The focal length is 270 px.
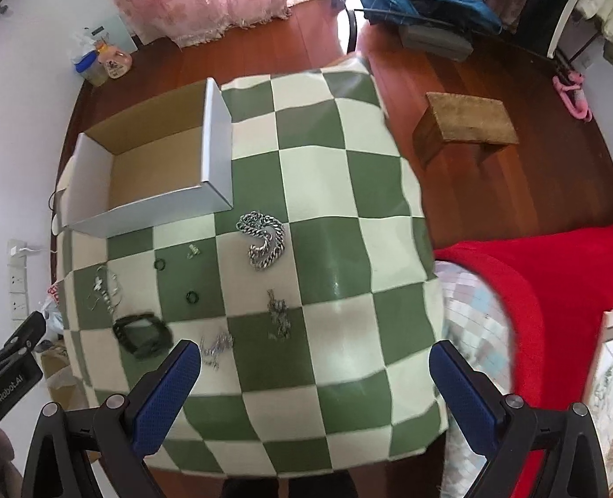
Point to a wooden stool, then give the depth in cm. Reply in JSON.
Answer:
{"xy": [467, 123], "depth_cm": 57.0}

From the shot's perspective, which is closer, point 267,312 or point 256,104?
point 267,312

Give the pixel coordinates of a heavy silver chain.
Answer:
(264, 238)

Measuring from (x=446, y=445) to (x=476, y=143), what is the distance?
27.46 inches

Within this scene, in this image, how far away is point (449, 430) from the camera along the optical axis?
0.304 metres

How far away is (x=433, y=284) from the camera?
0.971ft

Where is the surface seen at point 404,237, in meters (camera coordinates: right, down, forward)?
(0.109, -0.013, 0.291)

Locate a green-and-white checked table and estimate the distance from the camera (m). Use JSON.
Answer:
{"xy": [338, 212], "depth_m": 0.267}

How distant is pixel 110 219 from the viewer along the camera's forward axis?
8.53 inches

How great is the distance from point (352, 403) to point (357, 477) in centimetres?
68.1

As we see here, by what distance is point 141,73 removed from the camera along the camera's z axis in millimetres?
888

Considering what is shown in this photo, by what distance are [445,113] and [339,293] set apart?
0.602 m

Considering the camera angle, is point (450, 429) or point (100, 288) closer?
point (100, 288)

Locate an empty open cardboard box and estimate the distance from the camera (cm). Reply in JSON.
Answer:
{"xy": [153, 172], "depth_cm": 27.6}

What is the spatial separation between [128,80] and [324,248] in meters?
1.328

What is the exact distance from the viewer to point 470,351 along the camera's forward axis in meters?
0.281

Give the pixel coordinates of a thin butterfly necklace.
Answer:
(104, 289)

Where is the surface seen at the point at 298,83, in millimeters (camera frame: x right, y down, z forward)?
(-12, -230, 329)

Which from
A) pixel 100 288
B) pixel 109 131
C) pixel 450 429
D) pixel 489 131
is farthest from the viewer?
pixel 489 131

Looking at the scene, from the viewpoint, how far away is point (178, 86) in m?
0.858

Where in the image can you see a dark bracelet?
[142, 335]

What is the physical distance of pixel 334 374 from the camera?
0.793 ft

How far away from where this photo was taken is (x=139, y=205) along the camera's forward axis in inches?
8.01
